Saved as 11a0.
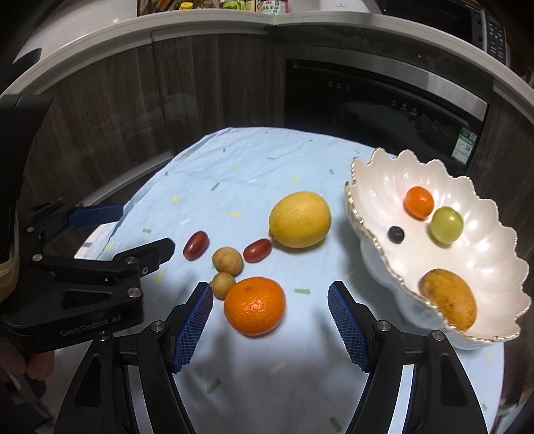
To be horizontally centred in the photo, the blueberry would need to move left.
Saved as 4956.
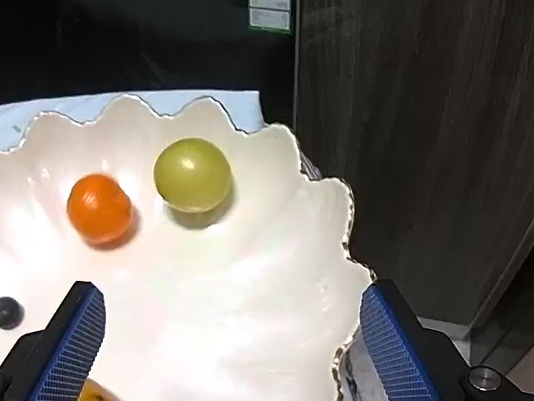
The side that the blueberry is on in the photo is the left.
